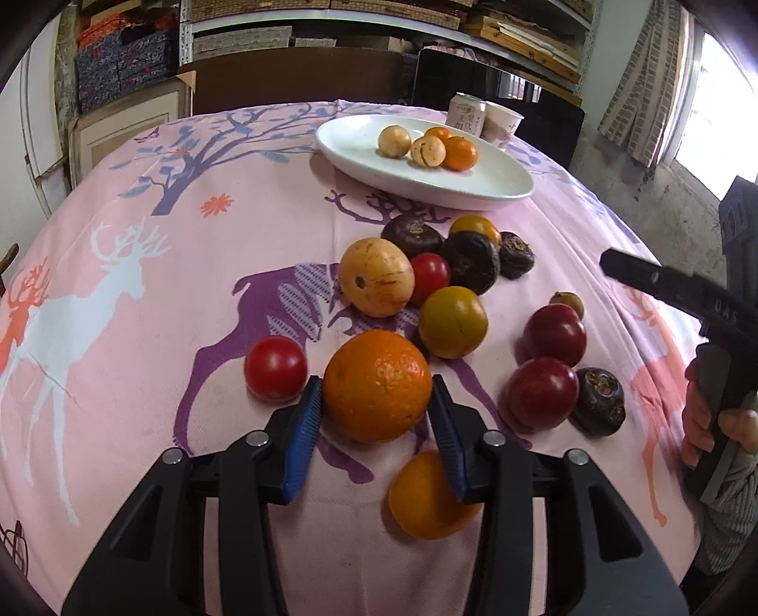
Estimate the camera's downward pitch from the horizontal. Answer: Approx. 50°
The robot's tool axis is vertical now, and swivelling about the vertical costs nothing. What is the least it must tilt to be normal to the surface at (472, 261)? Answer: Approx. 59°
